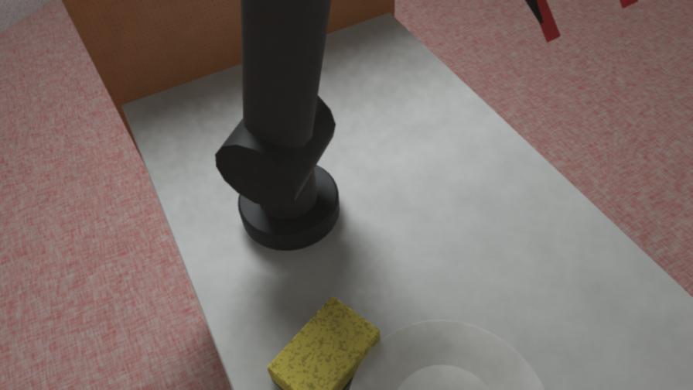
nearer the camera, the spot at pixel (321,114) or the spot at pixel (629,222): the spot at pixel (321,114)
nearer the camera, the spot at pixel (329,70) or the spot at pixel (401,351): the spot at pixel (401,351)
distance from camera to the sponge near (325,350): 23 inches
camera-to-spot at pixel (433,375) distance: 24 inches
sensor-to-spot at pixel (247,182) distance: 25 inches
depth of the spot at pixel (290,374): 23 inches
